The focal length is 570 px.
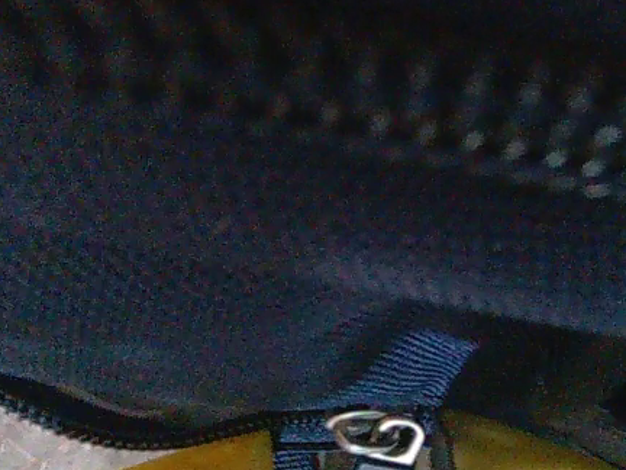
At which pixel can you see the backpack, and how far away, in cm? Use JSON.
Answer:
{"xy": [320, 171], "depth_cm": 4.5}

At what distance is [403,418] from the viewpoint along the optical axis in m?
0.089

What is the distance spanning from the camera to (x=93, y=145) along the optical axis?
4.4cm

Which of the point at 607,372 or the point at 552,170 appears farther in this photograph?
the point at 607,372

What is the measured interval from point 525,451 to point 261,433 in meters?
0.037

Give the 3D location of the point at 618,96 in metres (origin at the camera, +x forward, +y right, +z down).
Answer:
(0.041, 0.023, -0.010)

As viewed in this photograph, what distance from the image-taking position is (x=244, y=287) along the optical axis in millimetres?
62

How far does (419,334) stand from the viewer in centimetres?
7.6

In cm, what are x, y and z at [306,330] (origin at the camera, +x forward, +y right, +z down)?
(6.9, -0.1, 1.1)

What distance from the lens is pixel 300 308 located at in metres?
0.065

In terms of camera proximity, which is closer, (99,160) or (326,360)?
(99,160)

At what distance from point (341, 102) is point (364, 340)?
4.0cm

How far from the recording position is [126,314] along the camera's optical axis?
0.204ft

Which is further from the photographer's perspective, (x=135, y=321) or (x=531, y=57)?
(x=135, y=321)

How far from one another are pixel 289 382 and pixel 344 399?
11 millimetres

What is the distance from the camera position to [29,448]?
109 millimetres

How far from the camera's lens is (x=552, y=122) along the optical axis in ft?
0.137
